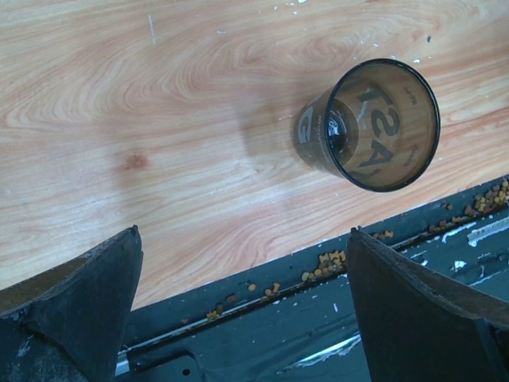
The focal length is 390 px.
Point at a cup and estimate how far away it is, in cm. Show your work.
Pixel: (367, 125)
Edge pixels: (347, 178), (399, 62)
Span in pixels = √((399 - 347)² + (178 - 62)²) = 127 px
Physical span ≈ 9.6 cm
Depth = focal length × physical span / span in pixels = 390 × 9.6 / 127 = 29.5 cm
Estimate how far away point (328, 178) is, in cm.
35.1
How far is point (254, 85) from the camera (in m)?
0.326
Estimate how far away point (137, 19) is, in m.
0.297
